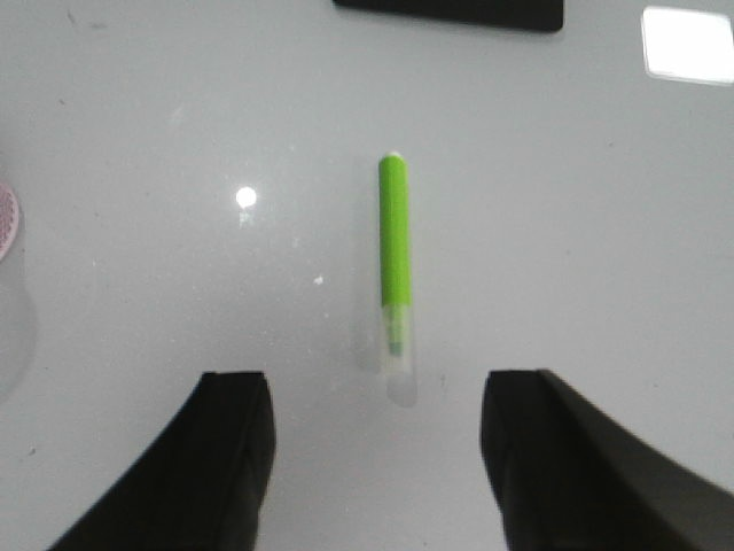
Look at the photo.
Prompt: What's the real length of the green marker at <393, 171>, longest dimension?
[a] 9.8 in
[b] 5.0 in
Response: b

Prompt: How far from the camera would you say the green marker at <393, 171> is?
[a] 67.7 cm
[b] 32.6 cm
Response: b

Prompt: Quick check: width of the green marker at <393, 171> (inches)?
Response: 0.6 in.

